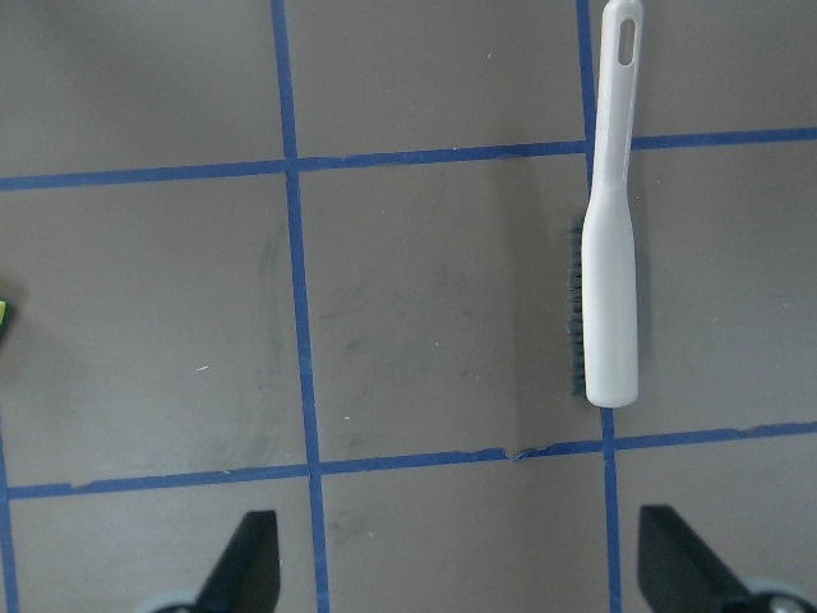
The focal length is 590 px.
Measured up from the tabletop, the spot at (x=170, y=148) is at 0 in.
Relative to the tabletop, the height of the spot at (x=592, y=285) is 2 in.
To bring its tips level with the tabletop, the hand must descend 12 in.
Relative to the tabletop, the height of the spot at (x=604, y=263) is 2 in.
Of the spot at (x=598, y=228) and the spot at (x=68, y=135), the spot at (x=598, y=228) is higher.
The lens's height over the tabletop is 18 in.
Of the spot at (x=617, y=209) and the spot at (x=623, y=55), the spot at (x=617, y=209) is higher.
